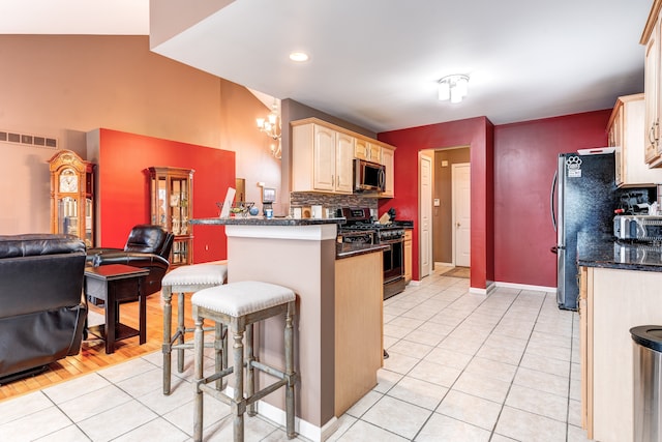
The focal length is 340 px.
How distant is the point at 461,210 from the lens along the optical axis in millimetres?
7254

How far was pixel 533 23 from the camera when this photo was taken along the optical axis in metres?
2.54

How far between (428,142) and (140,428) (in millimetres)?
5151

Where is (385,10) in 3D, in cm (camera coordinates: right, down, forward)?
(38, -147, 237)

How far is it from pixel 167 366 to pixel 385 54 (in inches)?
119

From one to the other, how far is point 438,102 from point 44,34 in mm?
6079

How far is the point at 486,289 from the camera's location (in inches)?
197

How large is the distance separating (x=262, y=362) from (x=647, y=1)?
3415mm

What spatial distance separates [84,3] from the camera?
4.67 meters

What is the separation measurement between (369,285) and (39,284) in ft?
7.28

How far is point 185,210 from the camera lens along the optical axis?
6.23m

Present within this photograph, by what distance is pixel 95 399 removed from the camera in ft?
6.97

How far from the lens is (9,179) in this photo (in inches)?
194

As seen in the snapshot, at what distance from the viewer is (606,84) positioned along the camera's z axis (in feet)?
12.4

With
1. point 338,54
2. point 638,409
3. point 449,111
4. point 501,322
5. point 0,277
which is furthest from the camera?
point 449,111

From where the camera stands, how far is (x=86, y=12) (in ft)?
16.1

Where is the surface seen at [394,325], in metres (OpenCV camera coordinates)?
(0.66, 1.09, 3.53)

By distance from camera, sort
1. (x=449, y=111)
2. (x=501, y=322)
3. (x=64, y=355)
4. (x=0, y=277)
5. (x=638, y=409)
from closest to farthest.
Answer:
(x=638, y=409) → (x=0, y=277) → (x=64, y=355) → (x=501, y=322) → (x=449, y=111)

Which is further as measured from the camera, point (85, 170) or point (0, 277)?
point (85, 170)

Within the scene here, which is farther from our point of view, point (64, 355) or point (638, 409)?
point (64, 355)

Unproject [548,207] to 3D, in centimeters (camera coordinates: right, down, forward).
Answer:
(324, -20, 503)

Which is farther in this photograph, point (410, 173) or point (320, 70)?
point (410, 173)

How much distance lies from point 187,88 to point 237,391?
7.00 m
